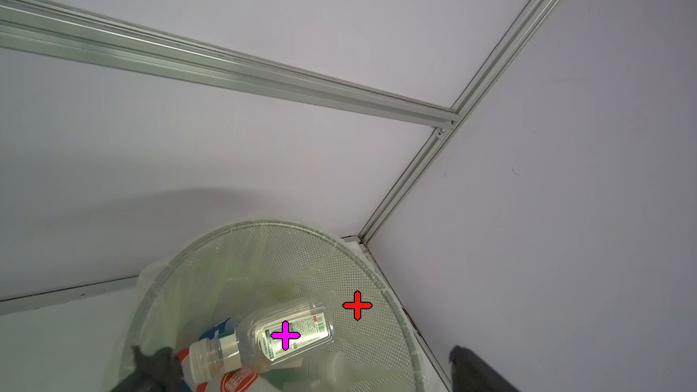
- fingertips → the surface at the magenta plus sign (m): 0.234
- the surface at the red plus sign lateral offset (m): right by 0.048
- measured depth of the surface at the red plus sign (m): 0.341
